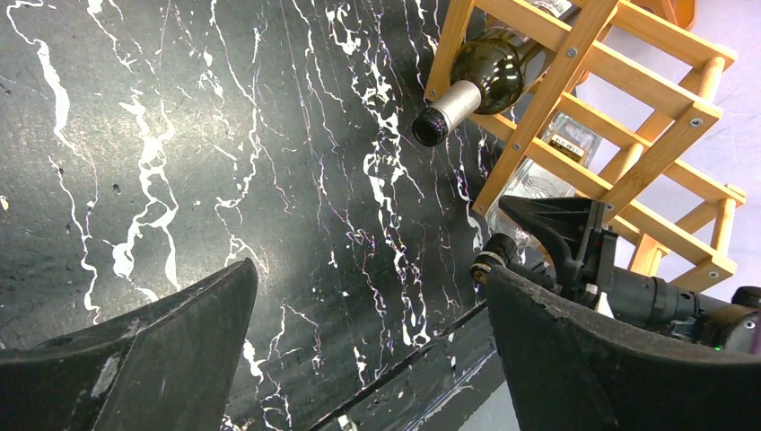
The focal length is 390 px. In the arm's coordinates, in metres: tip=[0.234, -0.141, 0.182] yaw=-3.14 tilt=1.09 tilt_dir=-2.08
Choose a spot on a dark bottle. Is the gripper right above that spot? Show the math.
Dark bottle: at (490, 81)
Spot straight below the gripper: (206, 244)
Gap right in the picture ≈ 0.205 m
Gap up in the picture ≈ 0.140 m
Picture right, in the arm's axes = (cos(yaw), sin(yaw)) = (cos(-3.14), sin(-3.14)) = (-1.000, -0.002)
Picture up, in the arm's axes = (-sin(yaw), cos(yaw)) = (0.002, -1.000)
Move = gap right × picture right + gap up × picture up = 0.205 × (-1.000, -0.002) + 0.140 × (0.002, -1.000) = (-0.205, -0.140) m
Goal = tip + move = (0.234, -0.141) + (-0.205, -0.140) = (0.029, -0.281) m
Distance to move = √((-0.205)² + (-0.140)²) = 0.248 m
Lined up (within 0.02 m)? 0.248 ≥ 0.02, so no
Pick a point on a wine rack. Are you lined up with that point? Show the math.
Wine rack: at (653, 145)
Spot straight below the gripper: (206, 244)
Gap right in the picture ≈ 0.271 m
Gap up in the picture ≈ 0.078 m
Picture right, in the arm's axes = (cos(yaw), sin(yaw)) = (cos(-3.14), sin(-3.14)) = (-1.000, -0.002)
Picture up, in the arm's axes = (-sin(yaw), cos(yaw)) = (0.002, -1.000)
Move = gap right × picture right + gap up × picture up = 0.271 × (-1.000, -0.002) + 0.078 × (0.002, -1.000) = (-0.271, -0.079) m
Goal = tip + move = (0.234, -0.141) + (-0.271, -0.079) = (-0.037, -0.220) m
Distance to move = √((-0.271)² + (-0.079)²) = 0.282 m
Lined up (within 0.02 m)? 0.282 ≥ 0.02, so no
